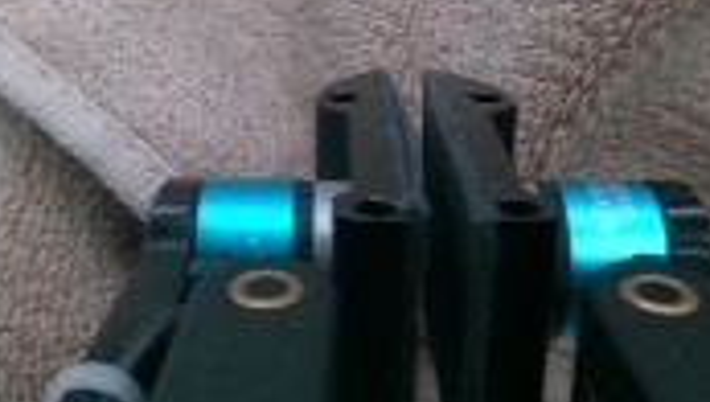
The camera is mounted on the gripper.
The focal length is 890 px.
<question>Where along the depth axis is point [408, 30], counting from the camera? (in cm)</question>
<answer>12.5</answer>
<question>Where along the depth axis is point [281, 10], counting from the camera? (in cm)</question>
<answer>13.1</answer>
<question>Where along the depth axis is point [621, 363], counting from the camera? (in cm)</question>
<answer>6.8</answer>
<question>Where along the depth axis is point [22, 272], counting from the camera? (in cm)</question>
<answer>10.3</answer>
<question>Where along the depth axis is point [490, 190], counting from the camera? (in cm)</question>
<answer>8.4</answer>
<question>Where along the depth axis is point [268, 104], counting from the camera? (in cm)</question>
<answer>12.2</answer>
